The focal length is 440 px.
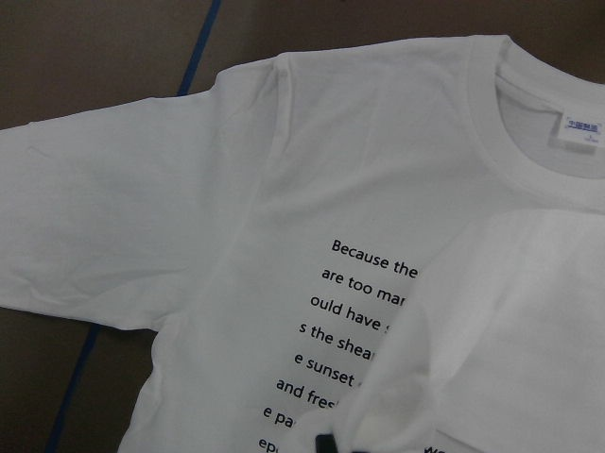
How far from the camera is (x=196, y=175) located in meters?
0.39

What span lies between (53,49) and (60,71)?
1.16 inches

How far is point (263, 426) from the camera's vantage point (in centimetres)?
33.0

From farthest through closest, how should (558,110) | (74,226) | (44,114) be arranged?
1. (44,114)
2. (74,226)
3. (558,110)

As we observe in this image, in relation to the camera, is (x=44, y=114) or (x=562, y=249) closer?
(x=562, y=249)

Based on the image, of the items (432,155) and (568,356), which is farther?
(432,155)

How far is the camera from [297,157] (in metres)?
0.36

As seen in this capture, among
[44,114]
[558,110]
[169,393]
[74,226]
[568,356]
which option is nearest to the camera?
[568,356]

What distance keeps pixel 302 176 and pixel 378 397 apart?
20.3cm

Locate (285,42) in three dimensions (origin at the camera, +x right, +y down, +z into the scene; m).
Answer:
(-0.016, -0.162, 0.388)

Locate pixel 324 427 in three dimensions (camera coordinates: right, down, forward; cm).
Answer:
(0.8, 8.2, 17.7)

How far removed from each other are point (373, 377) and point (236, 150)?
0.24m

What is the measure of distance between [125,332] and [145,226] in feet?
0.30

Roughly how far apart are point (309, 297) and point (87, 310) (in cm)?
20.2

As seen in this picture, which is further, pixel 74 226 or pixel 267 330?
pixel 74 226

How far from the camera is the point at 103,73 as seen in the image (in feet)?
1.41

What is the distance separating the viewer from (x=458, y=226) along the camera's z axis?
32.5 centimetres

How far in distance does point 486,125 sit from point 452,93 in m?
0.04

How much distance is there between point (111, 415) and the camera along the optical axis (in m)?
0.37

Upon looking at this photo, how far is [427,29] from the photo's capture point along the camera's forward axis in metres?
0.36

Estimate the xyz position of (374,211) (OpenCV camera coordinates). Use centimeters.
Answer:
(5.6, -1.0, 34.2)

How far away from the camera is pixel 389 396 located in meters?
0.21

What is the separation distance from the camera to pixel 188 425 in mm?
345
